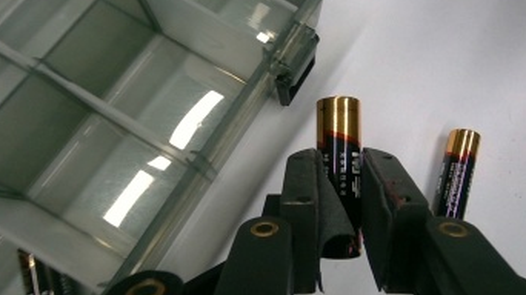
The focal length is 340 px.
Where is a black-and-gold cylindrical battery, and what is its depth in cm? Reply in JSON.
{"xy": [459, 163], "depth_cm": 22.6}
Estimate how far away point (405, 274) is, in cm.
8.1
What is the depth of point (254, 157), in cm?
20.8
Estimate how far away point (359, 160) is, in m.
0.121
